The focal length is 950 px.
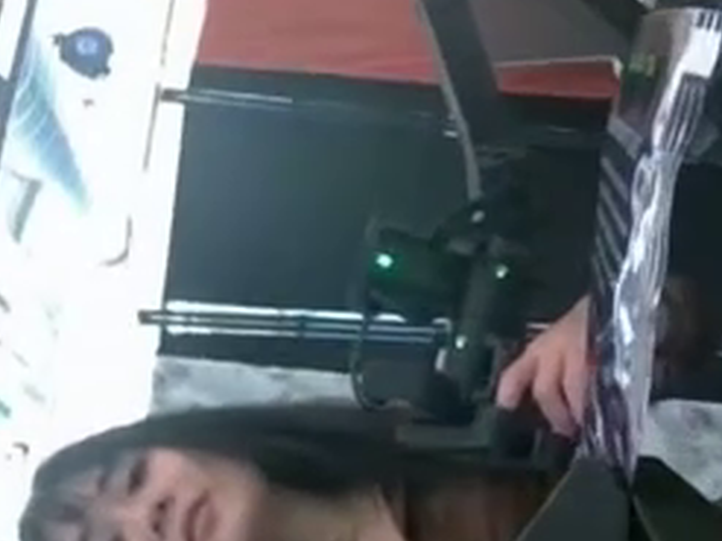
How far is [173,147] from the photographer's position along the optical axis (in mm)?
2570

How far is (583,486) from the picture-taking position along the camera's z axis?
8.6 centimetres

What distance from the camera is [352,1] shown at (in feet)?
7.756

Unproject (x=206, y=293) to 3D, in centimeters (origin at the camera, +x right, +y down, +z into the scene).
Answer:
(-34.5, 6.0, 229.8)

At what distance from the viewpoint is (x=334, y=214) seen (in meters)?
2.353

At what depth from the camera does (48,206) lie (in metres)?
2.536

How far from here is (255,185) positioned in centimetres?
240.2

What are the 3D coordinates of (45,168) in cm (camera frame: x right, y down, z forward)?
(-77.0, -24.9, 258.2)

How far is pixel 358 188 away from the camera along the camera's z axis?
2.379 m

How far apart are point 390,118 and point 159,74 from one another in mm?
658

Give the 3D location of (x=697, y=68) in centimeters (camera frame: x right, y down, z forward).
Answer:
(3.6, -2.2, 9.7)

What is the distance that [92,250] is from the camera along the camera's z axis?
248.7 centimetres

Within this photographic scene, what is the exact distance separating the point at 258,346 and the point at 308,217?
332 mm

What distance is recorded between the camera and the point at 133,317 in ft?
7.922
